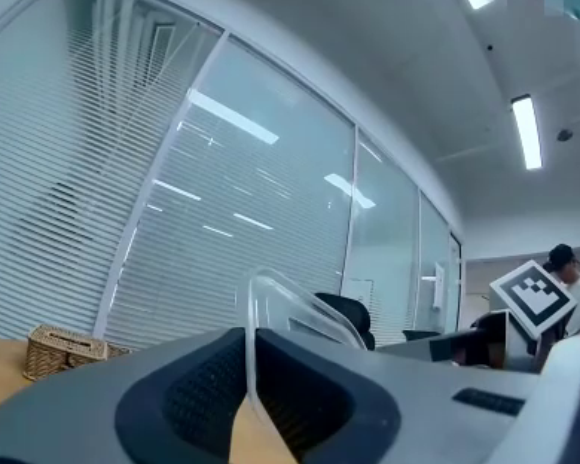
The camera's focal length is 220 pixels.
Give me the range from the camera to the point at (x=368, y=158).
approx. 168 cm

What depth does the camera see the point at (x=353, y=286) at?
approx. 138 cm

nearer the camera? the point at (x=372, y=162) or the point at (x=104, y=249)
the point at (x=104, y=249)

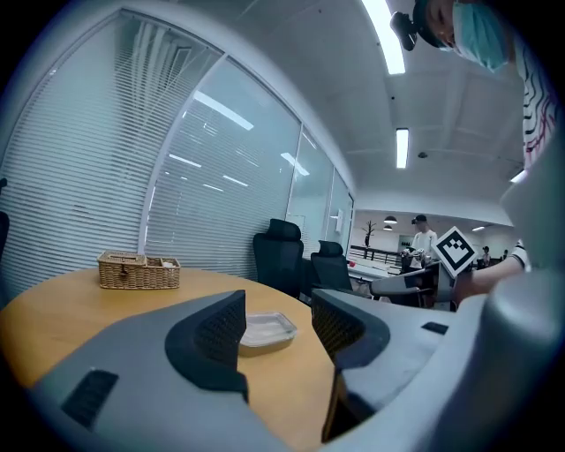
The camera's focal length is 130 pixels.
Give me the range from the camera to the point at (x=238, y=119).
approx. 83 cm

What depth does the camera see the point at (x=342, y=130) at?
approx. 254 cm

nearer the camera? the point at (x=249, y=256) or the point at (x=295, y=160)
the point at (x=249, y=256)

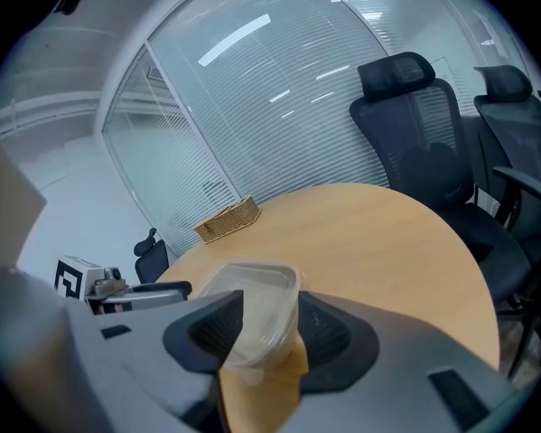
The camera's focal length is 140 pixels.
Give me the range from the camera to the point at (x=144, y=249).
approx. 91 cm

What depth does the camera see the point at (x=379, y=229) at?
approx. 19 cm

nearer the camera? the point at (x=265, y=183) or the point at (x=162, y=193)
the point at (x=265, y=183)

